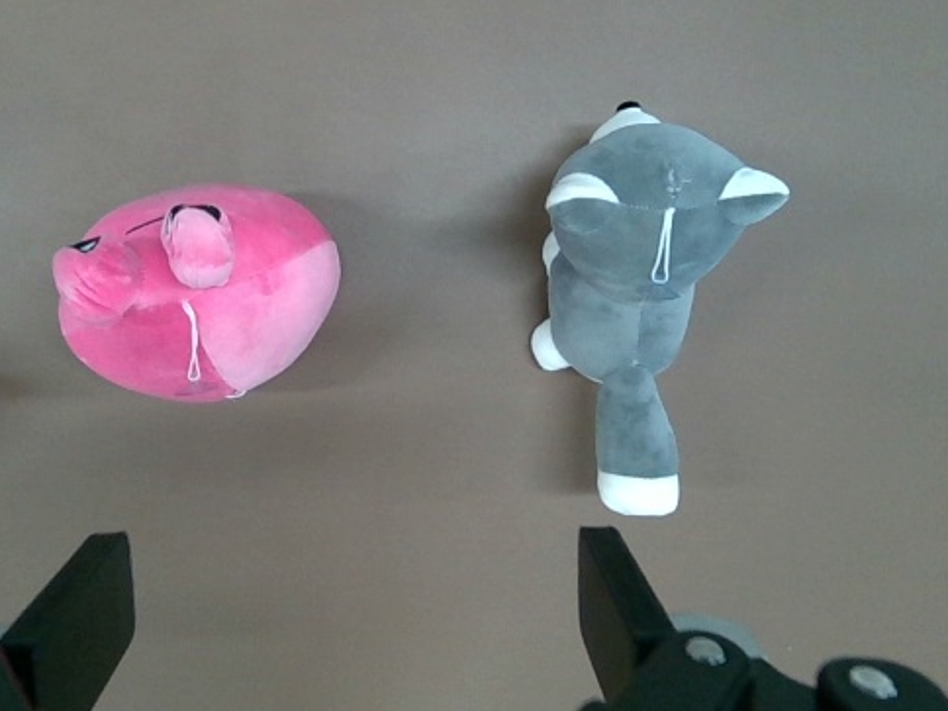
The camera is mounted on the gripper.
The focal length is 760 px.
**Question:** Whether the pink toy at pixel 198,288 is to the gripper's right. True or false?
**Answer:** False

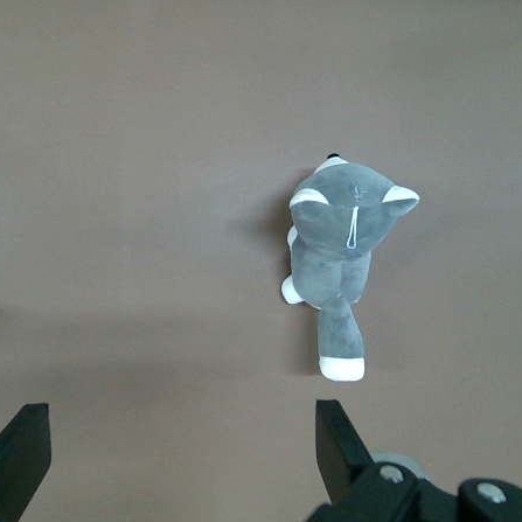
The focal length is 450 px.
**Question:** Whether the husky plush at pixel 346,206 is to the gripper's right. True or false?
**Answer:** True

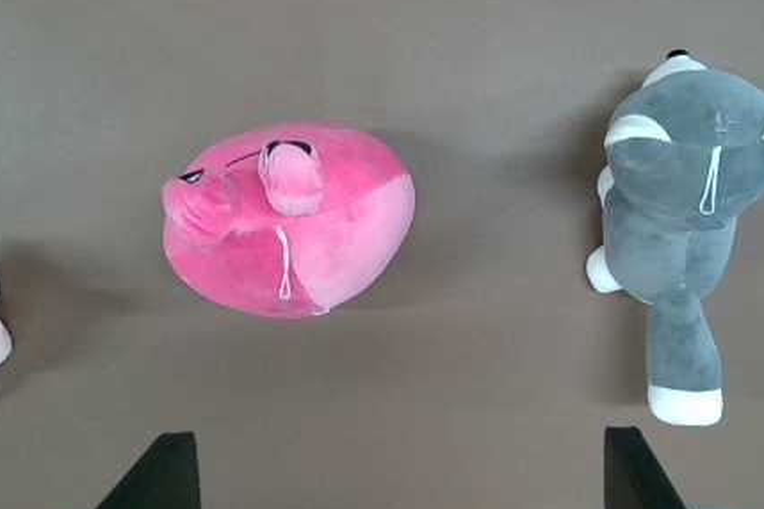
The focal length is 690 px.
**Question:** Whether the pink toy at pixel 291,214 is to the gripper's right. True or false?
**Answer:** False

